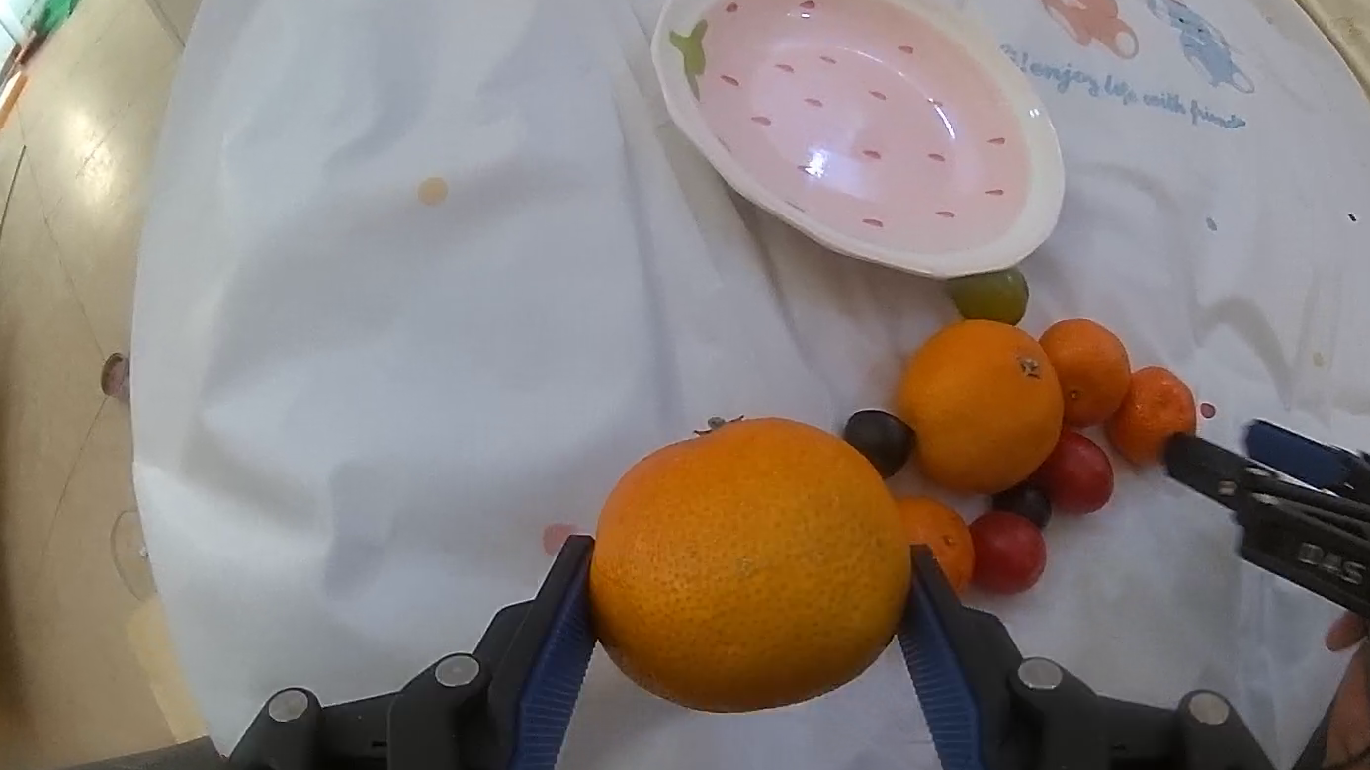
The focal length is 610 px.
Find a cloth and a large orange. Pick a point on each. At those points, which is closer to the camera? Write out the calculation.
Cloth: at (427, 318), depth: about 17.5 cm
Large orange: at (748, 561), depth: about 8.9 cm
Depths: 8.9 < 17.5
Closer to the camera: large orange
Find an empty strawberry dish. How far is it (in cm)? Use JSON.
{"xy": [1024, 235], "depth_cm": 23.4}
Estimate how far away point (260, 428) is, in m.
0.15
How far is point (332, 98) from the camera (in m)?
0.18
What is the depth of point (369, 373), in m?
0.17
